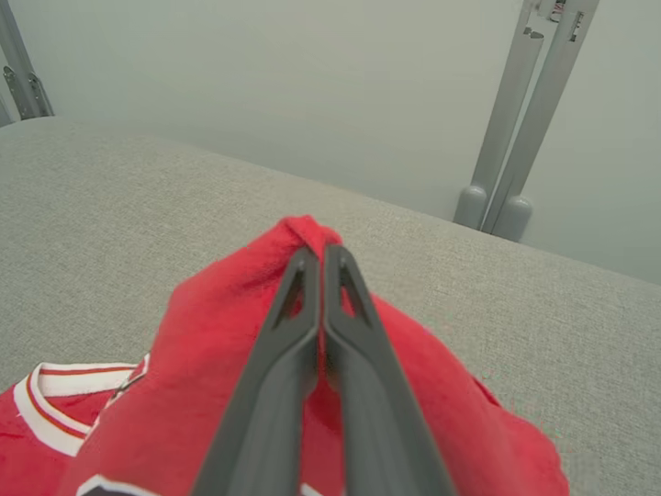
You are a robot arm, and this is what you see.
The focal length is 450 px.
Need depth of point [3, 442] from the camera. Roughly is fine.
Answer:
Somewhere near 10 inches.
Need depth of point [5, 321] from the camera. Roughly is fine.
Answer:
Somewhere near 13 inches.
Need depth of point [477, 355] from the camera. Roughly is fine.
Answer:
Somewhere near 13 inches.
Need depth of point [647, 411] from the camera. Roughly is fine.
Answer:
Somewhere near 12 inches.
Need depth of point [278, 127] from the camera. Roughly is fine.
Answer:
Somewhere near 31 inches.
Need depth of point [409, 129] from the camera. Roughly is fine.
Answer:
Somewhere near 27 inches.
